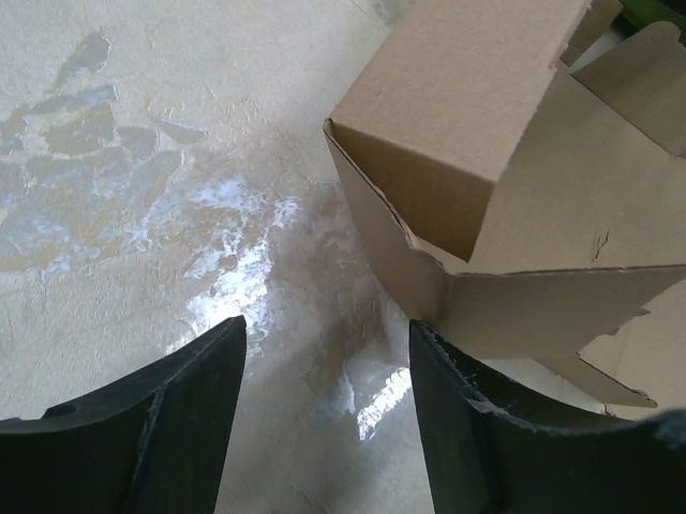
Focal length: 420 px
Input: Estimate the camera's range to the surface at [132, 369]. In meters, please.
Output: 0.155 meters
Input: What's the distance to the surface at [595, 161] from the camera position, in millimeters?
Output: 254 millimeters
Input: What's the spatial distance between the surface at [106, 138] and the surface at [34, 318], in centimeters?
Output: 8.0 centimeters
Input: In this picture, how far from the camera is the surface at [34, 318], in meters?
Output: 0.151 meters
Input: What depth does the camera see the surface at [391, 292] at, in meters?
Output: 0.184 meters
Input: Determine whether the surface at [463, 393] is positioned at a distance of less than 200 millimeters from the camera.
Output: yep
